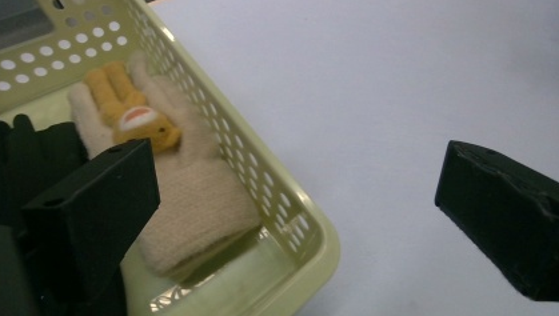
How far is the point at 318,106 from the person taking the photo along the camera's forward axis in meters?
0.276

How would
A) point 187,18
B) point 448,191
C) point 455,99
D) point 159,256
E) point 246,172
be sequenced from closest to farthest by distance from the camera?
point 448,191 < point 159,256 < point 246,172 < point 455,99 < point 187,18

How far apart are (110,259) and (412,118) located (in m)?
0.271

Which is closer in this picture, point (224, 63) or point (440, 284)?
point (440, 284)

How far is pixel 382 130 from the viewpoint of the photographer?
10.45 inches

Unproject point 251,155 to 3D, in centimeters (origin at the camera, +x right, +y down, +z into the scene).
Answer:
(-1.6, -0.2, 16.6)

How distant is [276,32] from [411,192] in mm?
224

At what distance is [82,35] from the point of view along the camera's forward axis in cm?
25.5

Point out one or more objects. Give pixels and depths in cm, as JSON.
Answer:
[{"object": "cream knitted glove", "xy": [198, 198], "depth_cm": 17.7}]

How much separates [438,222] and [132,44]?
1.041ft

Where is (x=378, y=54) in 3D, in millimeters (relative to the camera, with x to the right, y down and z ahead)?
(109, -115, 318)

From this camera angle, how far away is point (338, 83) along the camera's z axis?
0.293m

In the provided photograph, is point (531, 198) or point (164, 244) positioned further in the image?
point (164, 244)

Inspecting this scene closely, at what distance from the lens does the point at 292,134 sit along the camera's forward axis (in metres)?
0.259

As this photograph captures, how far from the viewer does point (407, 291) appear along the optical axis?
0.197m

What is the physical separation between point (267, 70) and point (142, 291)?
223 mm

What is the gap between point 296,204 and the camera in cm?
14.2

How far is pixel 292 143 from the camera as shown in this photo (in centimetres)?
25.4
